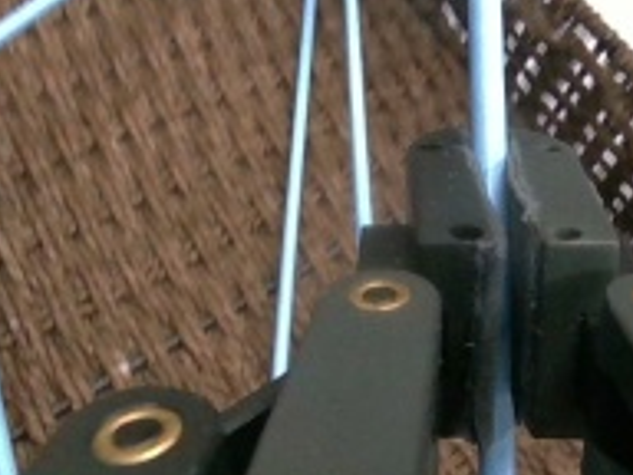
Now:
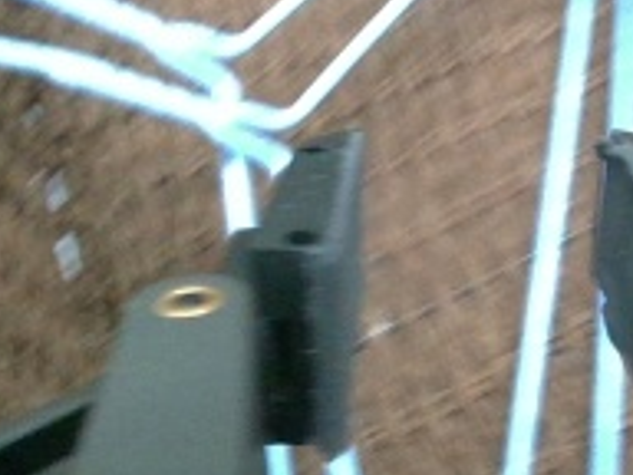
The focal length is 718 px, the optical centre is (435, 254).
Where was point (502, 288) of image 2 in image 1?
[247, 318]
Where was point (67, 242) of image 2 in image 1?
out of view
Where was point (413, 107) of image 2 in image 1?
[148, 147]
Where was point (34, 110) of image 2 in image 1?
out of view
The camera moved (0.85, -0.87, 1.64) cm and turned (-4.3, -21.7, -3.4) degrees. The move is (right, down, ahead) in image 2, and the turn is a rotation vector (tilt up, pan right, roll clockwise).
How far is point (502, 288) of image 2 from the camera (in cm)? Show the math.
Match in image 1: (247, 318)
Lens distortion: small
With the camera's turn undone = (247, 318) rotated by (4.3, 21.7, 3.4) degrees = (522, 259)
Shift in y = 259 - 288 = -29 px
Pixels from centre = 259 - 254 = 5 px
Depth = (focal length * move down - pixels from centre * move ahead) / shift = (718 * (-0.87) - 5 * 1.64) / (-29) = (-624.66 - 8.2) / (-29) = -632.86 / (-29) = 21.8 cm
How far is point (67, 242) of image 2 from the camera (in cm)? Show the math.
Match in image 1: out of view, so can't triangulate
Depth: about 21.3 cm
